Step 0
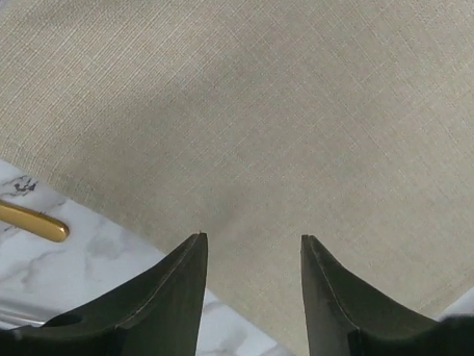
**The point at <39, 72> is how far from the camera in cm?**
17.6

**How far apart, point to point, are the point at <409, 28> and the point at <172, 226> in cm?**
13.9

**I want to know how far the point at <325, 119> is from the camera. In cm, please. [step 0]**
18.1

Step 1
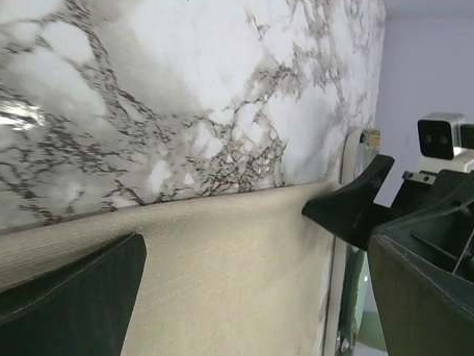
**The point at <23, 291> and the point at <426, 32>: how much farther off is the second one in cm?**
73.3

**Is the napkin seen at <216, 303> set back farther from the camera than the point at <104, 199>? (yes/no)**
yes

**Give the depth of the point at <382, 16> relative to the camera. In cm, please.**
77.4

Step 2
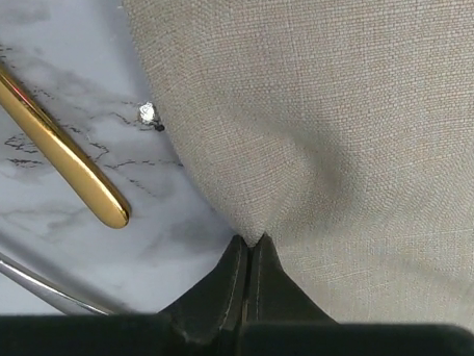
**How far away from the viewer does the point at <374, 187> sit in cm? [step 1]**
40.3

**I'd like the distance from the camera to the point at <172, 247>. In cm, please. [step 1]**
17.8

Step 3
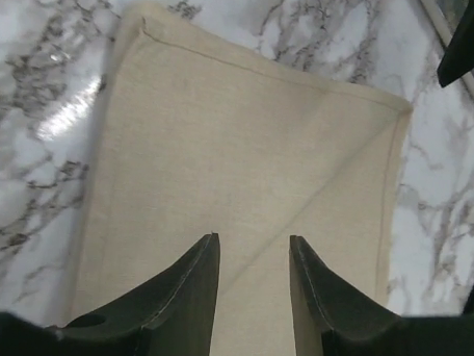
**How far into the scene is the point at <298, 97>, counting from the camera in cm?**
29.8

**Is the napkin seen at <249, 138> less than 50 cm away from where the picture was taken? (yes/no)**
yes

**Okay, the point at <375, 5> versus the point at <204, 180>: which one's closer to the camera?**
point at <204, 180>

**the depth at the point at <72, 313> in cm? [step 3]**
20.9

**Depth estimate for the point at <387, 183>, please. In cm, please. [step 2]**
13.0

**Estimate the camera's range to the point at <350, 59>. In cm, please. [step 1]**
51.7

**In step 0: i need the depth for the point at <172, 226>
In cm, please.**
20.2

